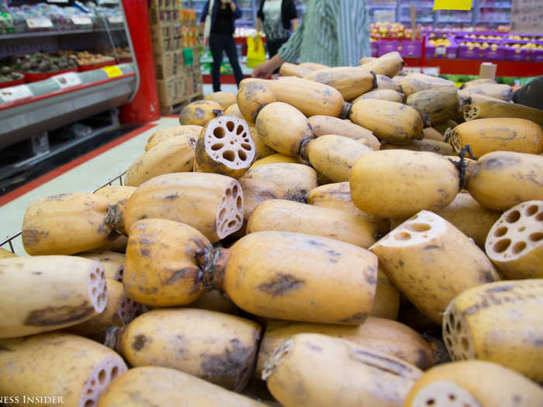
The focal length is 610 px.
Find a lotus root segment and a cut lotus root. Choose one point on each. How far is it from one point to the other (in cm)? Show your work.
Lotus root segment: at (432, 262), depth ≈ 57.4 cm
Cut lotus root: at (416, 230), depth ≈ 60.4 cm
Gap across the image ≈ 3.0 cm
Depth gap = 60.4 - 57.4 = 3.0 cm
Total distance = √(gap across the image² + depth gap²) = √(3.0² + 3.0²) = 4.2 cm
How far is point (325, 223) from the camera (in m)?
0.67
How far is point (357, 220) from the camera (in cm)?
68.4
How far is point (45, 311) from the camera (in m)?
0.57
